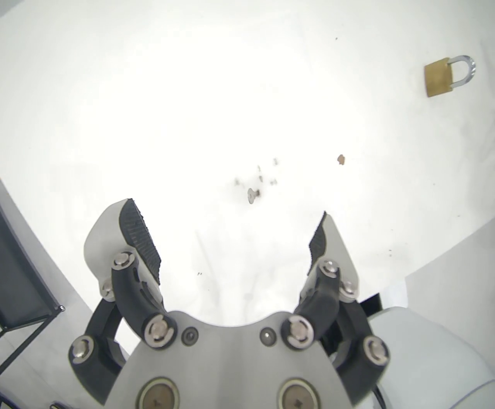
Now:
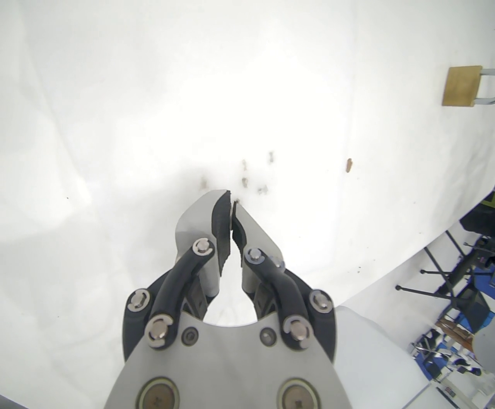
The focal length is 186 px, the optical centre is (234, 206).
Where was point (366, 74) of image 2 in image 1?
[334, 97]
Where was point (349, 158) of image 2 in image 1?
[341, 154]
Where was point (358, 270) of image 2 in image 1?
[389, 253]
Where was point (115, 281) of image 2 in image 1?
[190, 245]
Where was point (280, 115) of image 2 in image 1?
[276, 137]
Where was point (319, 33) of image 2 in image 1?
[291, 86]
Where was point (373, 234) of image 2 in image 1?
[393, 216]
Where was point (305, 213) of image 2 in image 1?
[312, 198]
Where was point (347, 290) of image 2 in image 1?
[383, 274]
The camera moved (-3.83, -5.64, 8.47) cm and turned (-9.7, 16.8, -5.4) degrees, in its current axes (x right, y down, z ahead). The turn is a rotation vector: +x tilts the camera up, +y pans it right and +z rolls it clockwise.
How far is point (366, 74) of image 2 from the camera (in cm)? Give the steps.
Same point in image 1: (334, 97)
Lens distortion: too large to triangulate
Depth by eye ≈ 15.1 cm
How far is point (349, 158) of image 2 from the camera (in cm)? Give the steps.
Same point in image 1: (341, 154)
Lens distortion: small
Without the rotation = (341, 154) rotated by (9.7, -16.8, 5.4) degrees = (286, 134)
Disparity in x = 286 − 349 = -63 px
Pixels from centre = 286 − 234 = 52 px
Depth = (focal length × move right − pixels from centre × move ahead) / disparity = (186 × (-3.83) − 52 × 8.47) / (-63) = (-712.38 − 440.44) / (-63) = -1152.82 / (-63) = 18.3 cm
